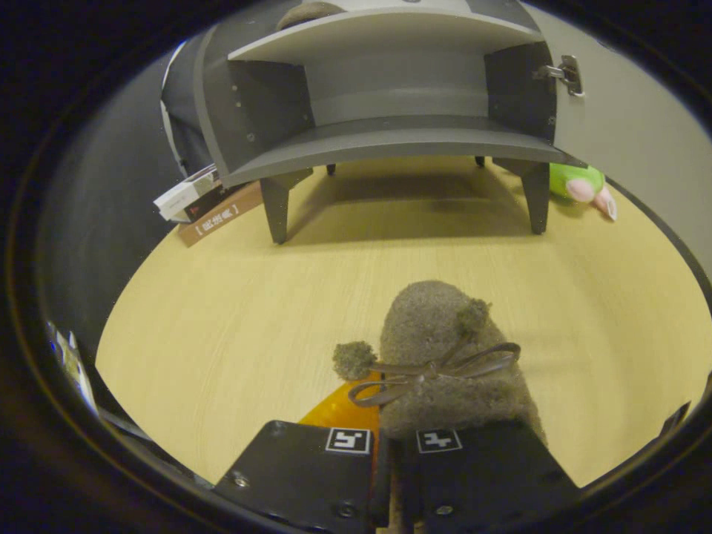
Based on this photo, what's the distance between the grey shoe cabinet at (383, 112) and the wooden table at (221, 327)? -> 491 millimetres.
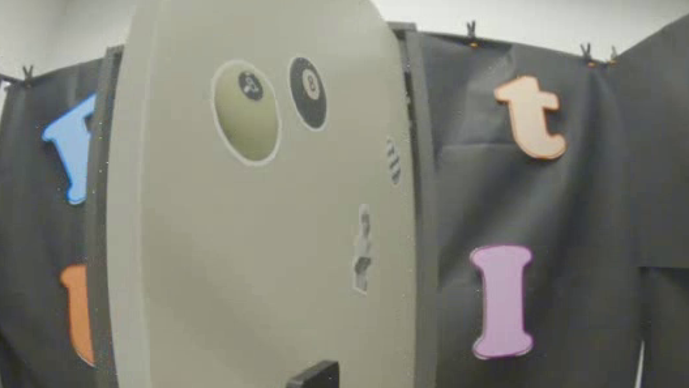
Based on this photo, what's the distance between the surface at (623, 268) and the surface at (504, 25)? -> 807 millimetres.
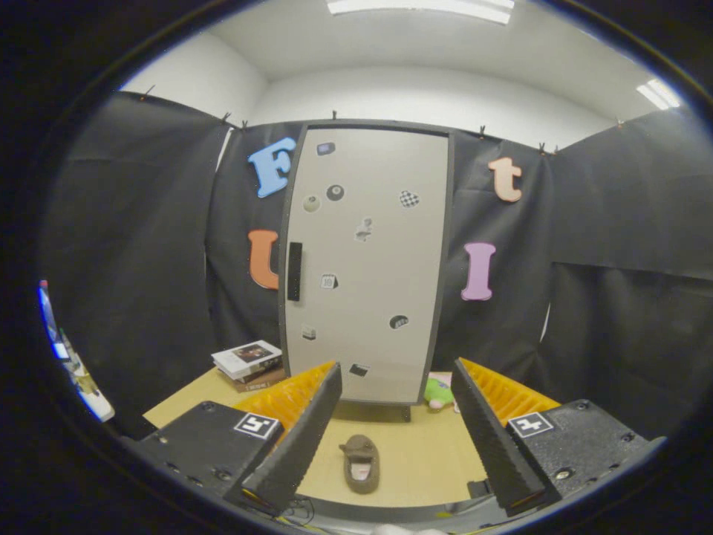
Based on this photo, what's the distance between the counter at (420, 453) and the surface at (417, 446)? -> 31 millimetres.
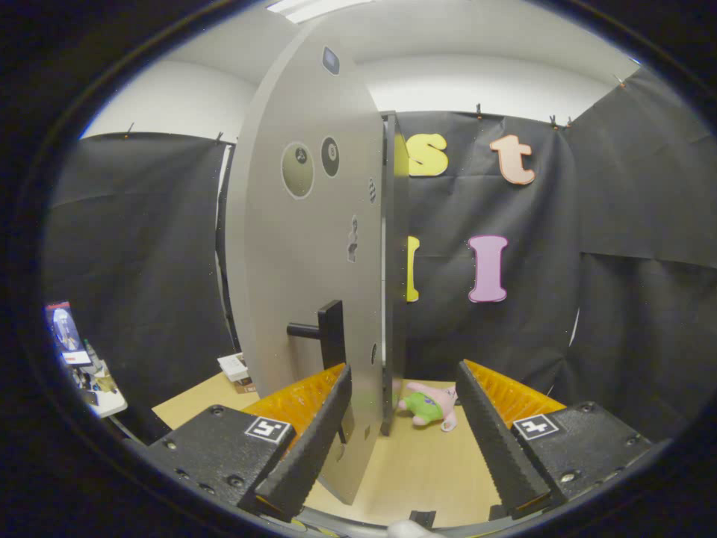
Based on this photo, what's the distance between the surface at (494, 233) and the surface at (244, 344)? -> 900 millimetres.
